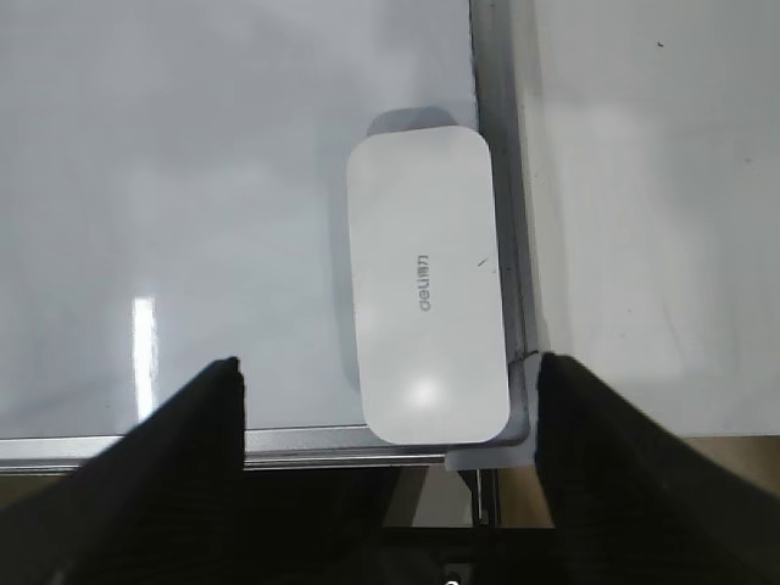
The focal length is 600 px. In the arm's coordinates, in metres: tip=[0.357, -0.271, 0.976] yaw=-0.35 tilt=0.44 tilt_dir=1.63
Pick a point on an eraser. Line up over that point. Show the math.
Eraser: at (427, 304)
Where the gripper would land: (437, 324)
Gap right in the picture ≈ -0.004 m
Gap up in the picture ≈ 0.008 m
Picture right, in the arm's axes = (cos(yaw), sin(yaw)) = (cos(-0.35), sin(-0.35)) = (0.939, -0.343)
Picture up, in the arm's axes = (-sin(yaw), cos(yaw)) = (0.343, 0.939)
Move = gap right × picture right + gap up × picture up = -0.004 × (0.939, -0.343) + 0.008 × (0.343, 0.939) = (-0.001, 0.009) m
Goal = tip + move = (0.357, -0.271) + (-0.001, 0.009) = (0.356, -0.262) m
Length of the move = √((-0.001)² + 0.009²) = 0.009 m
Lined up already (within 0.02 m)? 0.009 < 0.02, so yes
